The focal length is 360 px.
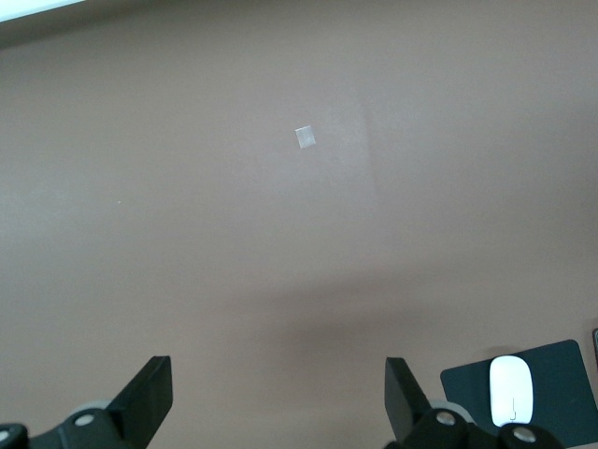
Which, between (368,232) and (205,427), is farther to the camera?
(205,427)

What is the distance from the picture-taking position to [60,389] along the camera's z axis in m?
0.631

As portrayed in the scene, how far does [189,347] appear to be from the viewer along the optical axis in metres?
0.599

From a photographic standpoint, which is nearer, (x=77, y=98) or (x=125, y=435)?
(x=125, y=435)

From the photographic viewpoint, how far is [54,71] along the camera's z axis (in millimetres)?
587

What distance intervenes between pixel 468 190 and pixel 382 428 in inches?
15.57

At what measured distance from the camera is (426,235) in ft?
1.786

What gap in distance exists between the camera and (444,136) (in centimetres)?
53.1

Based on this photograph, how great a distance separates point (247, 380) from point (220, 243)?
0.228 meters

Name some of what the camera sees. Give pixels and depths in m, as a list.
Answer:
- mouse (513,387): 0.526 m

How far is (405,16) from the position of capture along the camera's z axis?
1.715 ft

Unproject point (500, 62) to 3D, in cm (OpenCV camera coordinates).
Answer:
(28.4, -23.8, 51.4)

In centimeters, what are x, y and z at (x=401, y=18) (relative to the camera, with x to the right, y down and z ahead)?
(14.5, -30.6, 52.3)

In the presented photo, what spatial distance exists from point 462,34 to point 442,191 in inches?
8.91

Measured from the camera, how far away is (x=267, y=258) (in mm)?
573

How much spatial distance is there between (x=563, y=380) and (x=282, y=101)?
592 mm

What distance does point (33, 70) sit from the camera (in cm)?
59.1
